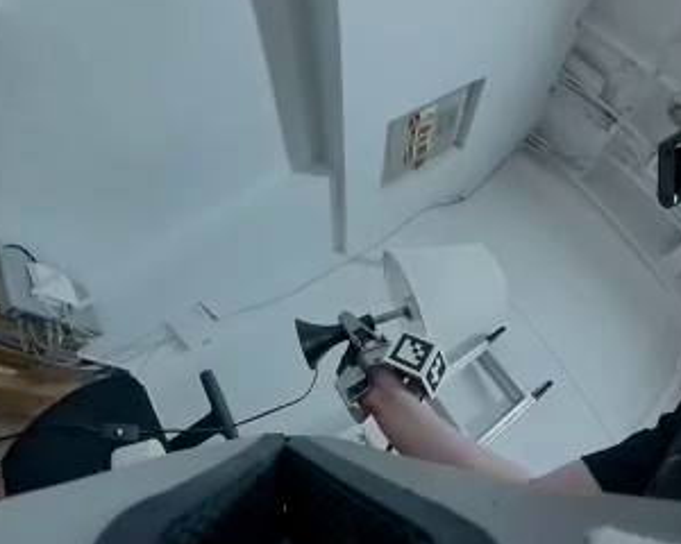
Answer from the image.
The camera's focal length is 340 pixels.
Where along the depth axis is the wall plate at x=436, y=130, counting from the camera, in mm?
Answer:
1514 mm
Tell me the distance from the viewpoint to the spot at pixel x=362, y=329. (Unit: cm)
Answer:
58.2 cm
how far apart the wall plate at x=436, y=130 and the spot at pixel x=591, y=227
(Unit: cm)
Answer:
143.9 cm
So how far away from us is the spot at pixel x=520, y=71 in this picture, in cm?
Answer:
148.1 cm
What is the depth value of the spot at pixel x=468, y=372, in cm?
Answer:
174.9 cm
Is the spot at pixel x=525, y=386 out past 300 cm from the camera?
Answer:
no
